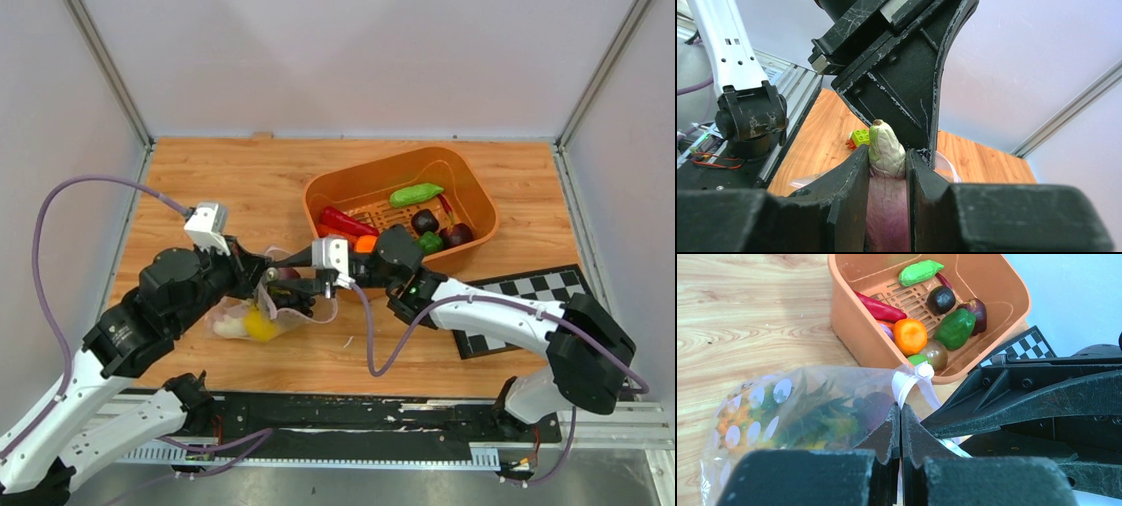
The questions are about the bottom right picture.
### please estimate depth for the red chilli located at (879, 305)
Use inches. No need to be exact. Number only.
17

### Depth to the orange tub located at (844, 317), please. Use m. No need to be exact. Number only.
0.36

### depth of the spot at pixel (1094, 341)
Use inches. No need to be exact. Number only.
26

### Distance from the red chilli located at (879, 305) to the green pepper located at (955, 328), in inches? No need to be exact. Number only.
6

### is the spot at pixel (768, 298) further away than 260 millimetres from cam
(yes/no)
Yes

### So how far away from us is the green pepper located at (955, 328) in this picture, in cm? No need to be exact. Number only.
48

